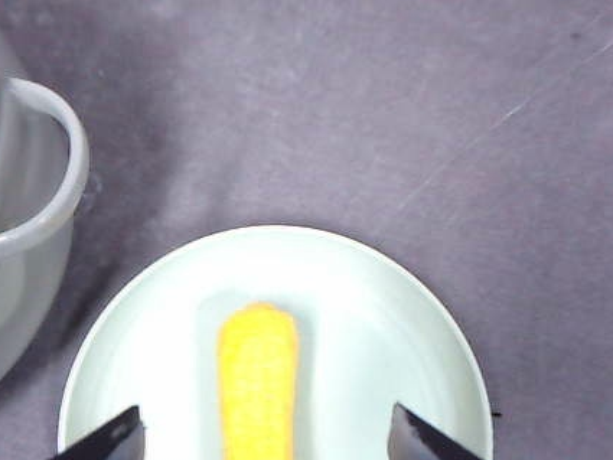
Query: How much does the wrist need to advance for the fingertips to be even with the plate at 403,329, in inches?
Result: approx. 7.4 inches
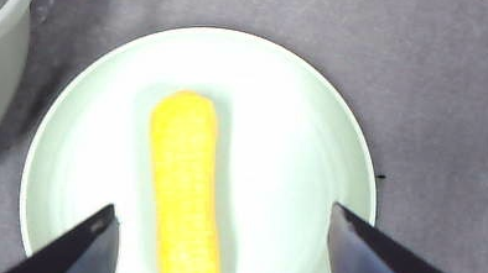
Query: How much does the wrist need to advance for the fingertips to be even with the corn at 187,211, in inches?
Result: approx. 5.7 inches
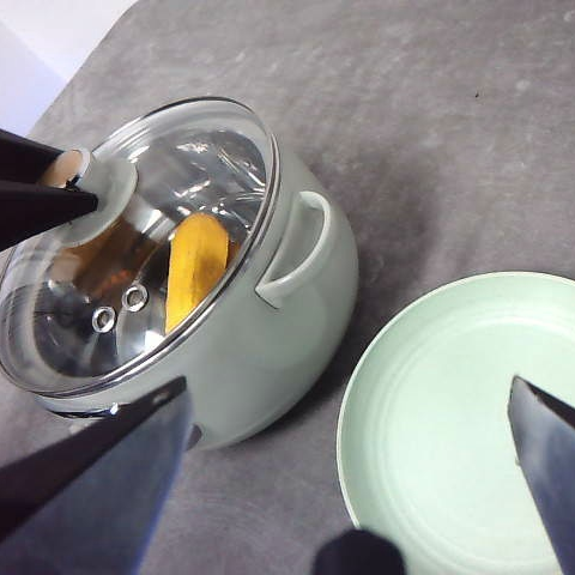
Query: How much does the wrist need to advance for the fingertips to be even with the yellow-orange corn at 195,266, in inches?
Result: approx. 10.6 inches
